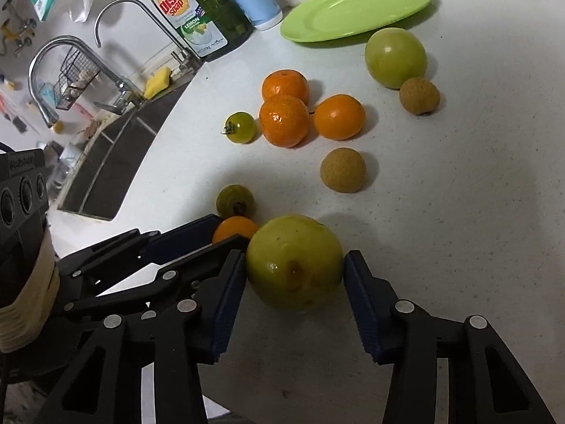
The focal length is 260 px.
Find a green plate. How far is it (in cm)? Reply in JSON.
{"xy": [357, 6], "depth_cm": 29.7}
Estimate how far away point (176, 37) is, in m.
0.526
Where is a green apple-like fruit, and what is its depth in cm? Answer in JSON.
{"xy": [395, 56], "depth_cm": 16.0}
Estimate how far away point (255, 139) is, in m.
0.237
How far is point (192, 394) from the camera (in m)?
0.042
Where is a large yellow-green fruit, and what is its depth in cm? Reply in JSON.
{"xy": [293, 257], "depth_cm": 10.4}
